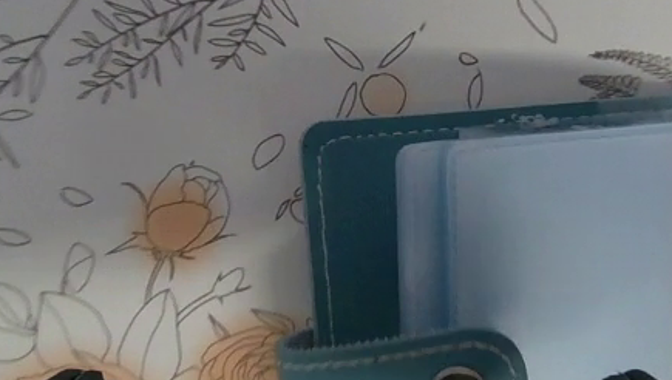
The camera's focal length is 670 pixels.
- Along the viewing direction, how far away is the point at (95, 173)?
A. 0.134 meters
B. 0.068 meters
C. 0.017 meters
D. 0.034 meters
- A.
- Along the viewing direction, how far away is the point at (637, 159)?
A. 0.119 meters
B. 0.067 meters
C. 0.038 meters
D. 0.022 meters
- A.
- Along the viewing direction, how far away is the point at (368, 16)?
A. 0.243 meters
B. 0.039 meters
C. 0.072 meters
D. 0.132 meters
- D.
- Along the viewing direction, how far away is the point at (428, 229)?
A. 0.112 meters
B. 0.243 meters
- A.
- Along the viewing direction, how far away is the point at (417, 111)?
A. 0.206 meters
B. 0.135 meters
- B.
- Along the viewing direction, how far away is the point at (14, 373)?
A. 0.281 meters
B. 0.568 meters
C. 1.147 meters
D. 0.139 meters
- D.
